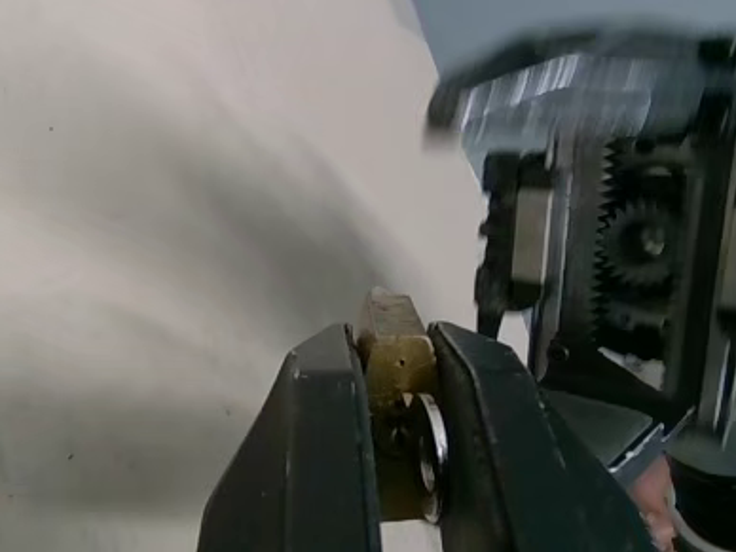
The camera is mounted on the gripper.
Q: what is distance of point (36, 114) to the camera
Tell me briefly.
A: 13.6 cm, roughly.
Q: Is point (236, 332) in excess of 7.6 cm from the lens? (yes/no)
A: Yes.
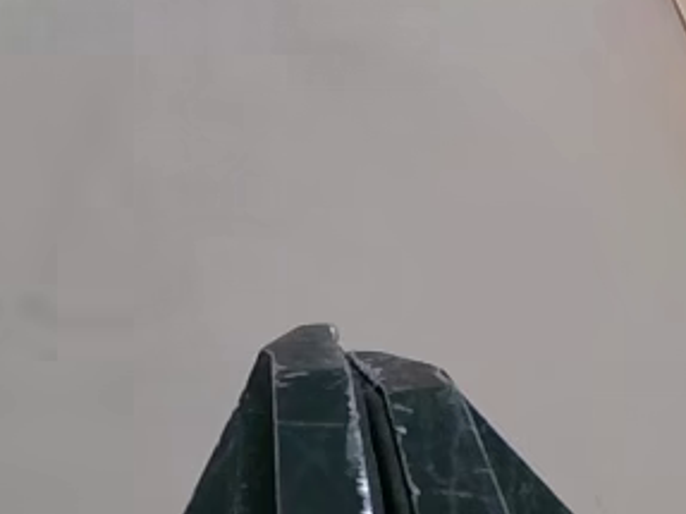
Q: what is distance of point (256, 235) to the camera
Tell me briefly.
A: 17.6 cm, roughly.
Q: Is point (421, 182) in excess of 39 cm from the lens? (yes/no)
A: No.
